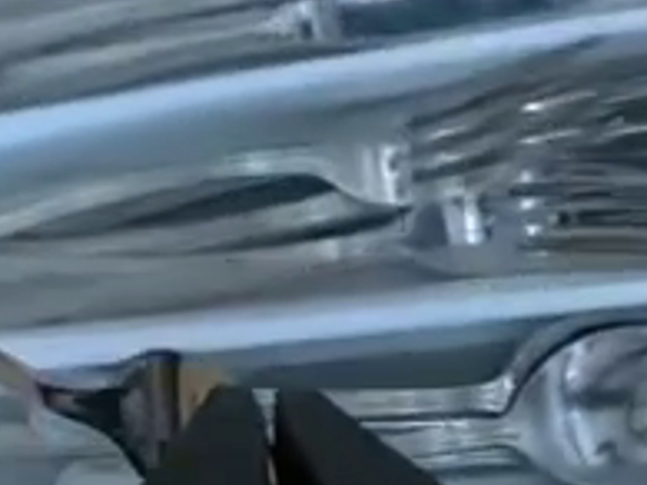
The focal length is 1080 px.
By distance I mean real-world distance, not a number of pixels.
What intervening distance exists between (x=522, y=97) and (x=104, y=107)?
3.97 inches

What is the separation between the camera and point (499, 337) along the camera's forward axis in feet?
0.861

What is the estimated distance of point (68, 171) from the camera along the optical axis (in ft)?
0.917

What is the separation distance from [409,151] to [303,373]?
0.199 ft

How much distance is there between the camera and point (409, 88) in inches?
10.28

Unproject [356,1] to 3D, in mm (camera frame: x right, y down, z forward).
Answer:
(7, -60, 274)

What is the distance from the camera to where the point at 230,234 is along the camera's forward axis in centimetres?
27.5

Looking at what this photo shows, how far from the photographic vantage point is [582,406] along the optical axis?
0.261 meters

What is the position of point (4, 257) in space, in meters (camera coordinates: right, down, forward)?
(-0.088, 0.004, 0.285)

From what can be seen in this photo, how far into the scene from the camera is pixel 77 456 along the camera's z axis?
285mm

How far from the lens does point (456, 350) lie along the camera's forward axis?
0.265m

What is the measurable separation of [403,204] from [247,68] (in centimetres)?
5.2

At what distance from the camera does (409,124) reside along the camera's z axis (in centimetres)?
26.5

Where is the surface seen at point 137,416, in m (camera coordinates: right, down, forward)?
(-0.048, 0.045, 0.272)

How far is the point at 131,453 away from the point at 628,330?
126mm

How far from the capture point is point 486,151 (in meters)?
0.264
